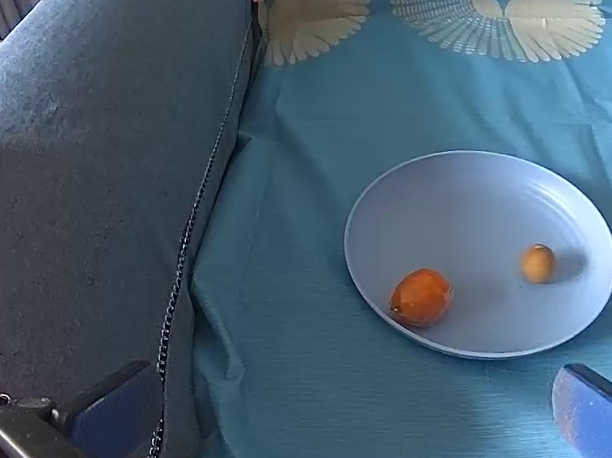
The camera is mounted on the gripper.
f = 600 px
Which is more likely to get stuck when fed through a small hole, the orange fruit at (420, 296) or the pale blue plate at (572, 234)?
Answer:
the pale blue plate
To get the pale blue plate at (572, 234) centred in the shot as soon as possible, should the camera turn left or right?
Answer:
right
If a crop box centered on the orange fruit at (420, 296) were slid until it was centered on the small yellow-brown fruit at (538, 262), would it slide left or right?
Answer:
right
